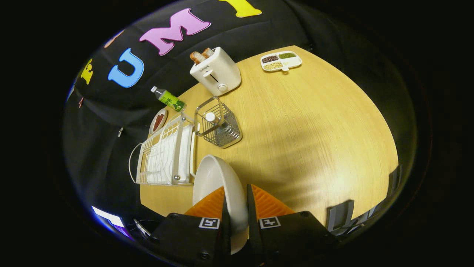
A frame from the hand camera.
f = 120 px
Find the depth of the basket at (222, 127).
0.267m
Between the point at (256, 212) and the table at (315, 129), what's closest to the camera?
the point at (256, 212)
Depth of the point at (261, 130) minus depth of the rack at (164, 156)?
-0.155m
